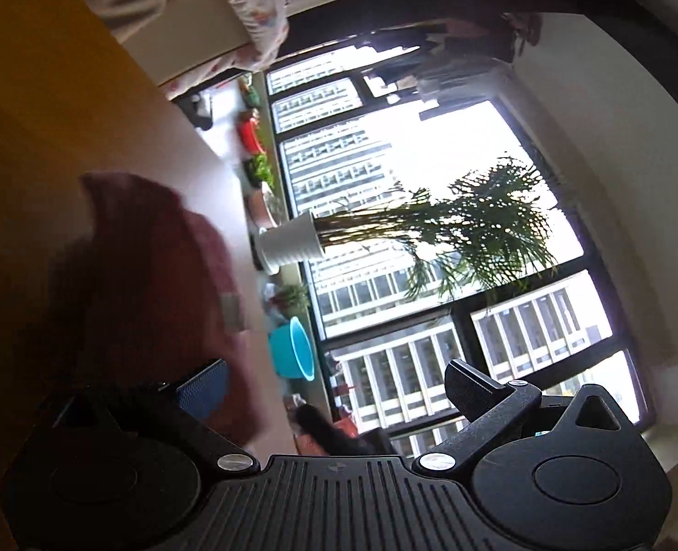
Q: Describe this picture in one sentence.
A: A tilted view past a black gripper shows a brown wooden surface with a blurry reddish cloth-like item, and potted plants in front of large windows.
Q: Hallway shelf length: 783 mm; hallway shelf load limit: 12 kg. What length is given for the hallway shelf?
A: The hallway shelf is given as 783 mm long.
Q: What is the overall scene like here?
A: It is an indoor space seen at a steep tilt, with large dark-framed windows letting in bright daylight. Plants and colorful containers are lined up by the windows, and tall buildings stand outside. A black gripper fills the bottom of the view, with a brown wooden surface on the left.
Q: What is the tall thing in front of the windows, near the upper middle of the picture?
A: A leafy plant in a white pot
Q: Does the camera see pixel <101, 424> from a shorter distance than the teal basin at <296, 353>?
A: yep
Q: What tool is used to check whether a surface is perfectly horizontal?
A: A spirit level
